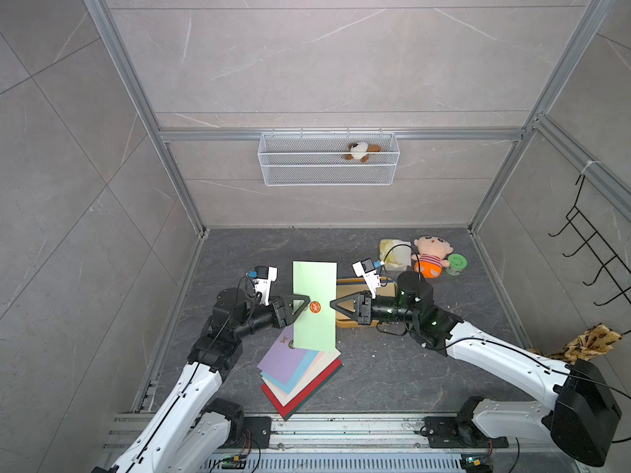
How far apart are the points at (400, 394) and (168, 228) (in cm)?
93.6
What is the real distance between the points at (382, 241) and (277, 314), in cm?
62.9
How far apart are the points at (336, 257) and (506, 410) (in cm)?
71.1
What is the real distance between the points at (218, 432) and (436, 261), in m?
0.837
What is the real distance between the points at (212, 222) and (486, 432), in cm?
116.6
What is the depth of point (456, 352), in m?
0.547
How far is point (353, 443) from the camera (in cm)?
73.8
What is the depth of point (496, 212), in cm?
117.3
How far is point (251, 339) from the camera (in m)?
0.920
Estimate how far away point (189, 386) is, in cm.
49.1
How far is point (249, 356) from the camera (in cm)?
88.3
